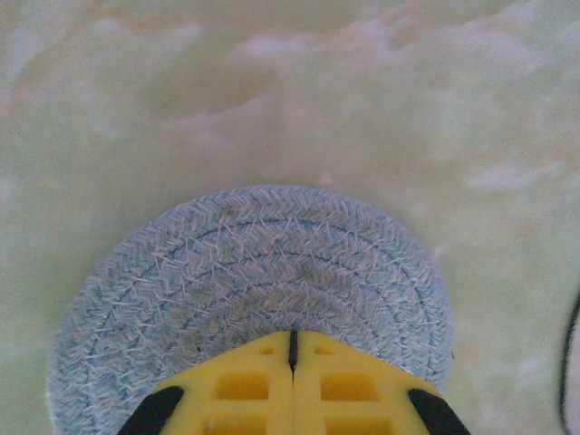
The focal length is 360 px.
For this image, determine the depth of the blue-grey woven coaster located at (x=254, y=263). 90 millimeters
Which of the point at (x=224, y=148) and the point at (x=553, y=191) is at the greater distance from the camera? the point at (x=553, y=191)
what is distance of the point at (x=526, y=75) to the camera 93 millimeters
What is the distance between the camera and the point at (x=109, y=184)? 81 millimeters
